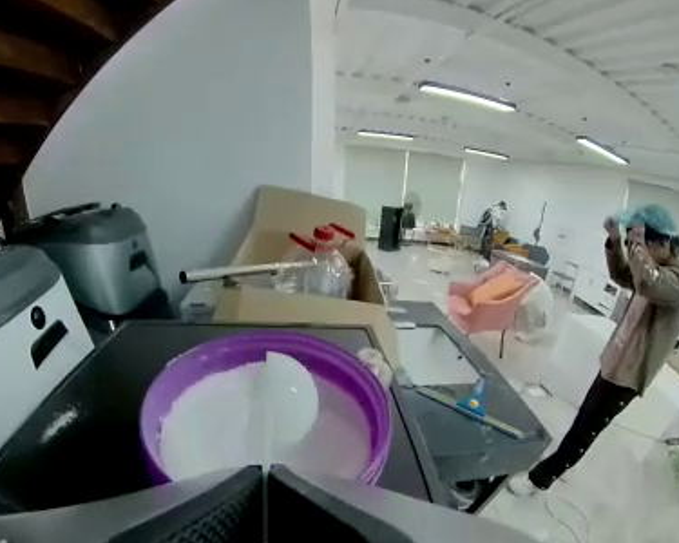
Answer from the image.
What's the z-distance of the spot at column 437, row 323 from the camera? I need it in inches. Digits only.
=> 53.2
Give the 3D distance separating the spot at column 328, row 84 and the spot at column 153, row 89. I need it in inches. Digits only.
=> 39.4
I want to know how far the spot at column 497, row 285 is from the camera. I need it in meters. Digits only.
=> 2.803
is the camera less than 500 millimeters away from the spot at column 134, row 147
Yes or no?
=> No.
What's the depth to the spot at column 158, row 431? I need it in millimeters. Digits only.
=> 136
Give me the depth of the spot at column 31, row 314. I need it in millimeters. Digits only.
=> 346
